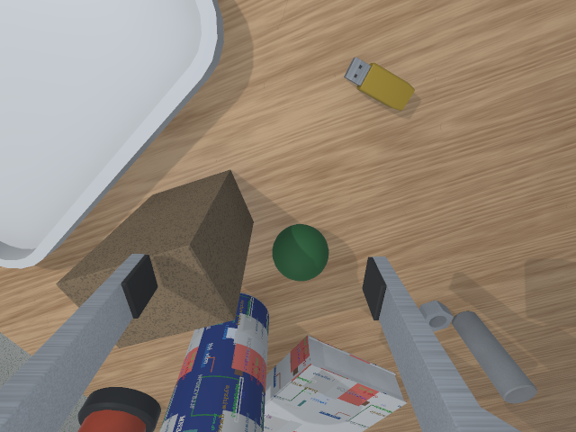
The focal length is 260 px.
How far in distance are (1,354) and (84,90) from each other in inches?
68.35

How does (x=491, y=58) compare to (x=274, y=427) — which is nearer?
(x=491, y=58)

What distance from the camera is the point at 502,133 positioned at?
0.181 m

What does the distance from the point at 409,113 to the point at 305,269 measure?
12.5 centimetres

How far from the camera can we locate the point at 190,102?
6.57 inches

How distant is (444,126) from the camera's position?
6.98 inches

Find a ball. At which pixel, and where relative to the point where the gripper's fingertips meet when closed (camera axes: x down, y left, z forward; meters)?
(300, 252), offset (0.003, -0.019, 0.074)

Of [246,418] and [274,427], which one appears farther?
[274,427]

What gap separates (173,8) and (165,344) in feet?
0.958

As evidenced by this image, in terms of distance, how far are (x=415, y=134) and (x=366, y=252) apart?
0.332 feet

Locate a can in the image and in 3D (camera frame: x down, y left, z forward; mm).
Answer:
[223,375], at (106, 43, 173)

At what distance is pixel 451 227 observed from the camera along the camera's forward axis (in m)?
0.216

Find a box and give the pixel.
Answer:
(183,255)

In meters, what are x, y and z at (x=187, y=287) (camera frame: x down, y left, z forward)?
(0.031, 0.044, 0.114)

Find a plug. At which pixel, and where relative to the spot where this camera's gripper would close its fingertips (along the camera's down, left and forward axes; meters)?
[380,84], offset (-0.100, -0.066, 0.053)

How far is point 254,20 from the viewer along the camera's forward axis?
0.148 m

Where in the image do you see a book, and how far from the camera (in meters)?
(328, 391), 0.270 meters

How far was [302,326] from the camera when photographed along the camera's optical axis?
0.269 m

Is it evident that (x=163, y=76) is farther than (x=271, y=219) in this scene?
No

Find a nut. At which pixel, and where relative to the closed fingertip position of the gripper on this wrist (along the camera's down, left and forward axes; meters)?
(435, 310), offset (0.068, -0.150, 0.144)

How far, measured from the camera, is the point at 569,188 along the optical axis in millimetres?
201

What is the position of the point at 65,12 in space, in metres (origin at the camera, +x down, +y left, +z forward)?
(-0.111, 0.121, 0.142)

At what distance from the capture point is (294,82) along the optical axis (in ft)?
0.534
